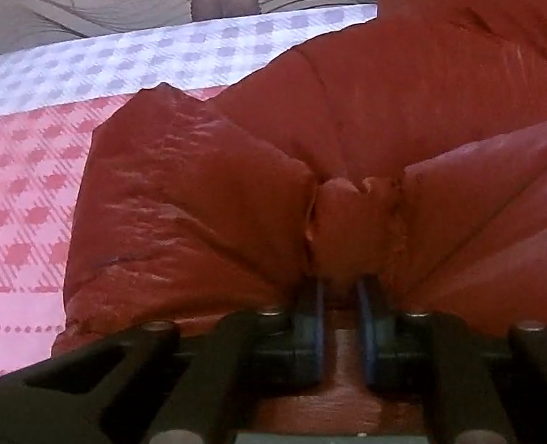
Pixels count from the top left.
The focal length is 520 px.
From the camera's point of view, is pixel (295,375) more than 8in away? No
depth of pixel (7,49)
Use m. 0.407m
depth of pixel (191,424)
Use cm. 6.8cm
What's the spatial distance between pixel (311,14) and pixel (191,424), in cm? 34.0cm
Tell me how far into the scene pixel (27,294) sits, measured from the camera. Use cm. 22.0cm
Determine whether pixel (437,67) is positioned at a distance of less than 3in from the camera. No
